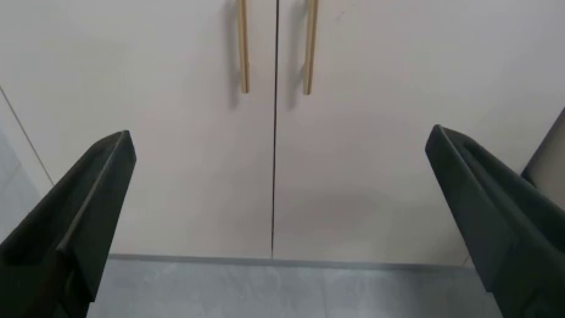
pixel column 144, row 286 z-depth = 88.1 centimetres
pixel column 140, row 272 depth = 90.7 centimetres
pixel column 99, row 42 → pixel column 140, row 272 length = 61.1 centimetres
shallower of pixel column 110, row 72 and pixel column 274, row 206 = pixel column 110, row 72
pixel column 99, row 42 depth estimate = 47.3 centimetres
